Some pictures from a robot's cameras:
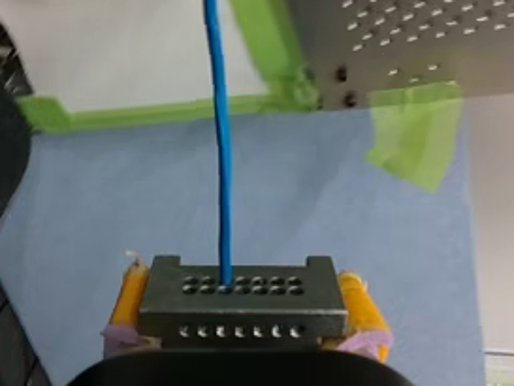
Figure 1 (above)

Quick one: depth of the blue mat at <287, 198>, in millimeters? About 695 millimetres from the camera.
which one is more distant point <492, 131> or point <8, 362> It would be point <8, 362>.
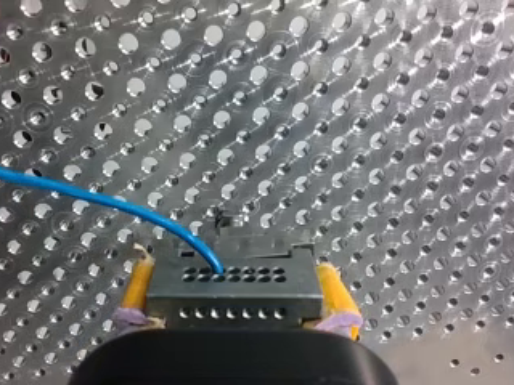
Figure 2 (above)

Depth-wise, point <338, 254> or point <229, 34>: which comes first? That's point <229, 34>.
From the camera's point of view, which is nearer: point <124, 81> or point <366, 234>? It looks like point <124, 81> is nearer.
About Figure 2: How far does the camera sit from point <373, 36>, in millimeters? Estimated at 237 millimetres.
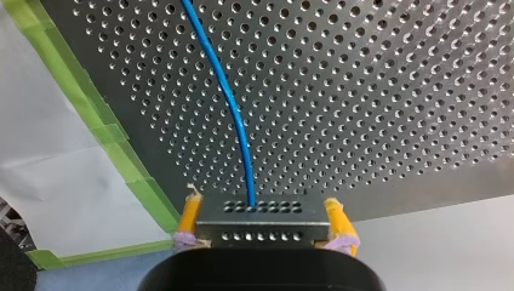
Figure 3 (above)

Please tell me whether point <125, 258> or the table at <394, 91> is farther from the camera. Point <125, 258> sits farther back.
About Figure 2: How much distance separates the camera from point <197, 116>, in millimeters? That's 243 millimetres.
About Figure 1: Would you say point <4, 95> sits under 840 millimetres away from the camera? yes
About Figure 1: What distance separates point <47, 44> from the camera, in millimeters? It's about 551 millimetres away.
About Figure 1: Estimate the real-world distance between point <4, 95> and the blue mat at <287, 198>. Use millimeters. roughly 343 millimetres
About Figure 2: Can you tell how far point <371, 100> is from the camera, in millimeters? Around 249 millimetres.
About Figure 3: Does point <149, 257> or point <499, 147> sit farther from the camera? I think point <149, 257>.
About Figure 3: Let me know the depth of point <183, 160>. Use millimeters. 464 millimetres from the camera.
